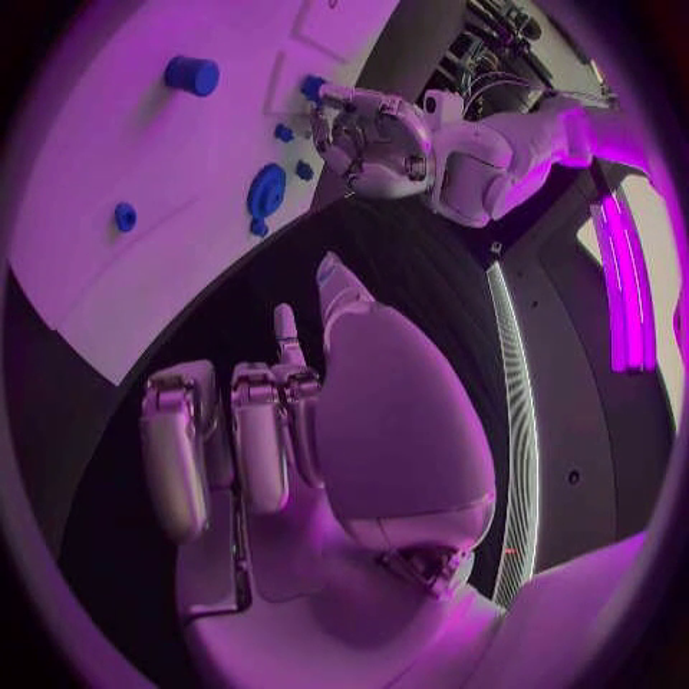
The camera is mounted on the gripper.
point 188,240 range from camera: 14 cm
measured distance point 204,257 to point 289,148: 15 cm
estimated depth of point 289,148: 19 cm
